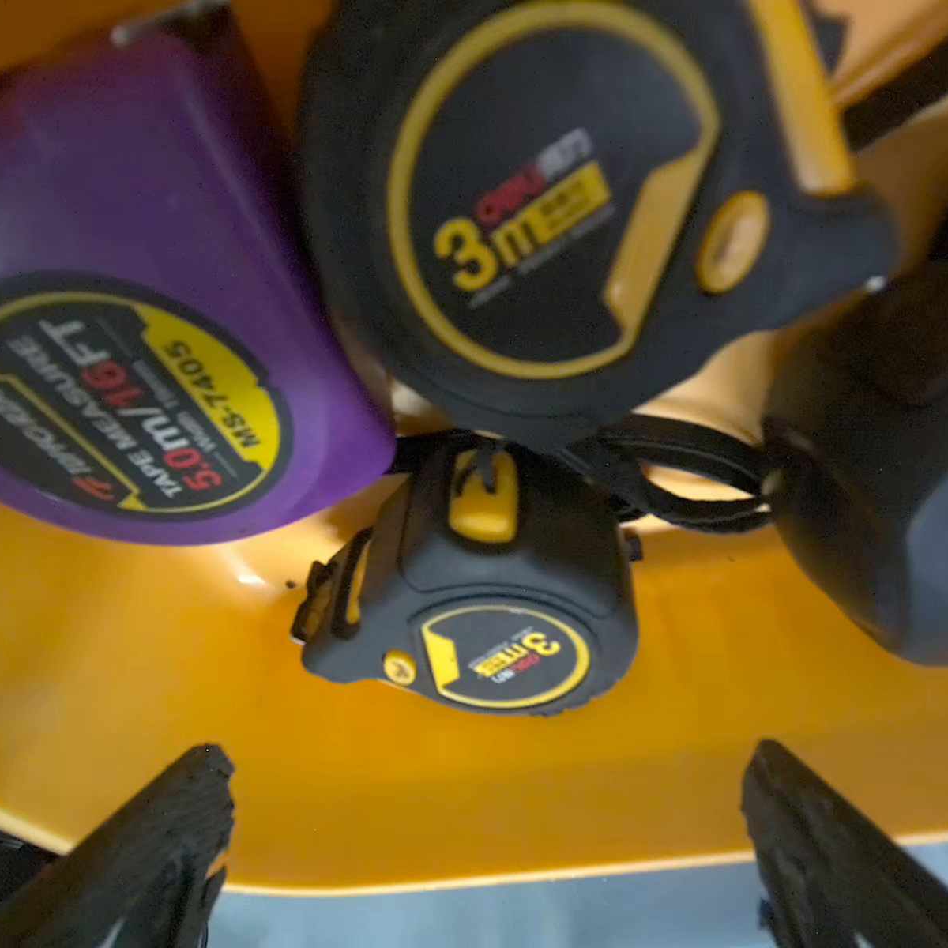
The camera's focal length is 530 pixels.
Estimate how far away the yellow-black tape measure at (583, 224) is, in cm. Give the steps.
Physical size ≈ 7.0 cm
Endpoints: (309, 224), (890, 224)
Size in pixels = 890 - 309 = 581 px
Depth = focal length × physical size / size in pixels = 530 × 7.0 / 581 = 6.4 cm
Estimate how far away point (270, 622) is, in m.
0.15
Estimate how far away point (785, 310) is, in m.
0.07
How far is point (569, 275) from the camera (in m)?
0.07
